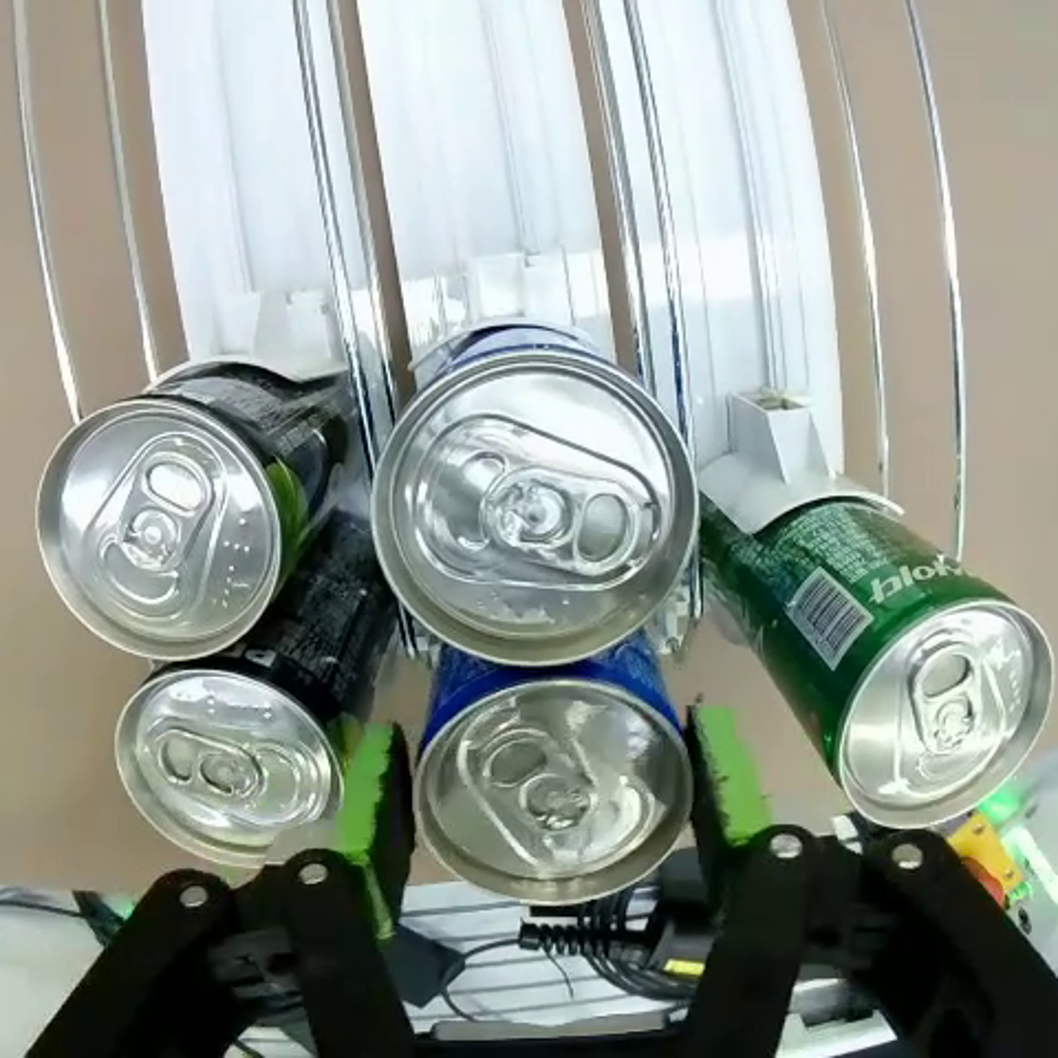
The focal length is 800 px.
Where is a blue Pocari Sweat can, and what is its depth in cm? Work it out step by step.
Pixel: (552, 770)
Edge pixels: (418, 780), (689, 764)
Size in the image = sqrt((689 - 418)**2 + (780 - 764)**2) = 271 px
Physical size ~ 4.9 cm
Depth = focal length * physical size / size in the image = 800 * 4.9 / 271 = 14.5 cm
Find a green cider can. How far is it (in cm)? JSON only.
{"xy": [909, 666], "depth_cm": 13.3}
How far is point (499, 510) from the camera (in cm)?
12.5
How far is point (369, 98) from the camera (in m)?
0.22
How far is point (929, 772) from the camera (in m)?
0.14
